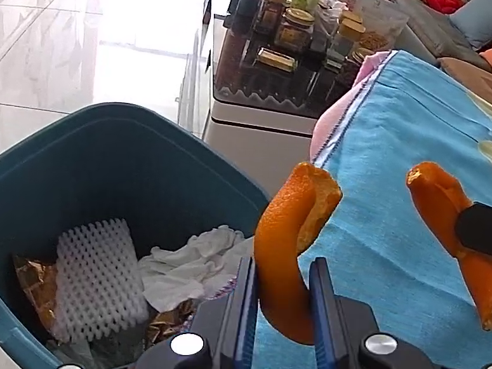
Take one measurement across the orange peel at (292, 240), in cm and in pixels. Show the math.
Physical span ≈ 5.4 cm
Edges: (276, 328), (308, 163)
Apparent span = sqrt((308 - 276)^2 + (328 - 163)^2) = 168 px
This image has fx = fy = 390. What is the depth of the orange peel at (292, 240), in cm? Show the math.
Distance = focal length * physical span / apparent span = 390 * 5.4 / 168 = 12.5 cm
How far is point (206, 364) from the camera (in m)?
0.074
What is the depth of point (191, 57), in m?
1.694
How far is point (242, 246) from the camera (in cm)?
28.3
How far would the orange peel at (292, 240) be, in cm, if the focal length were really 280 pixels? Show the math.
Distance = focal length * physical span / apparent span = 280 * 5.4 / 168 = 9.0 cm
